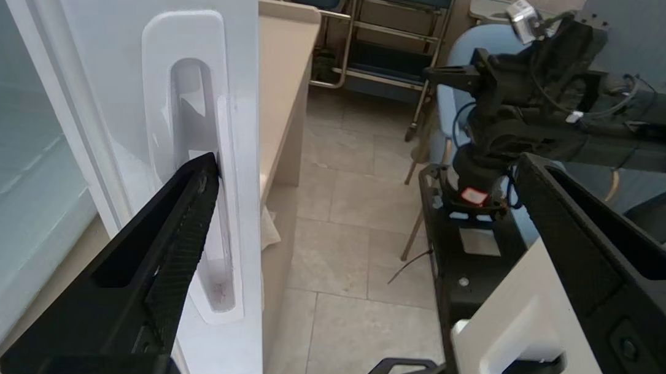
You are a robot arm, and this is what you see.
How far back from the lens is point 340,121? -> 208 cm from the camera.
how far apart point 18,147 and point 433,8 -> My estimate is 173 cm.
Is the camera closer to point 616,105 than to point 429,314? Write 1 for yes and 0 for no. -> 1
Guess how far point 339,366 is from the lens. -> The depth is 123 cm.
Find the depth of point 18,147. -> Close to 41 cm.
